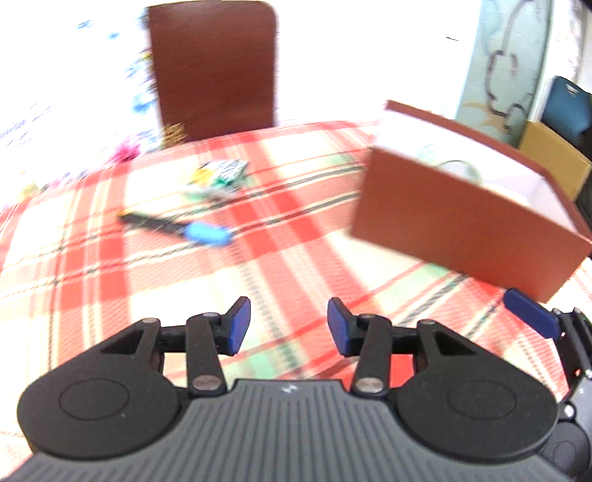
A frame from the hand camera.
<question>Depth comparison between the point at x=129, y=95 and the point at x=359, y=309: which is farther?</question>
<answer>the point at x=129, y=95</answer>
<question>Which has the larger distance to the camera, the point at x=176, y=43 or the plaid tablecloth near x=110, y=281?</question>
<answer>the point at x=176, y=43</answer>
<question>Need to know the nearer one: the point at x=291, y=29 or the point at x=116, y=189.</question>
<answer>the point at x=116, y=189</answer>
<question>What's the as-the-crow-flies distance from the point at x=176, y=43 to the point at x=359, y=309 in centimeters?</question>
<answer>41.6 cm</answer>
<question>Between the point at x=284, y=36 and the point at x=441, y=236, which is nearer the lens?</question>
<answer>the point at x=441, y=236</answer>
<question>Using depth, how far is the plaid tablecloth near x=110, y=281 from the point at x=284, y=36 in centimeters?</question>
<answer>44.9 cm</answer>
